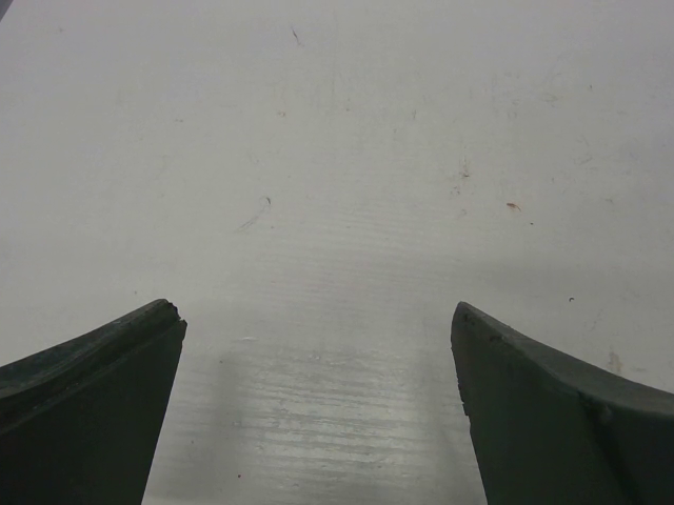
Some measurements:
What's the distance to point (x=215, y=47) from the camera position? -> 0.272 m
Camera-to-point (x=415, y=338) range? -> 0.190 m
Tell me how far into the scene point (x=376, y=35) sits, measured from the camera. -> 0.277 m
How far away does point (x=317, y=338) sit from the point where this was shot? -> 0.190 m
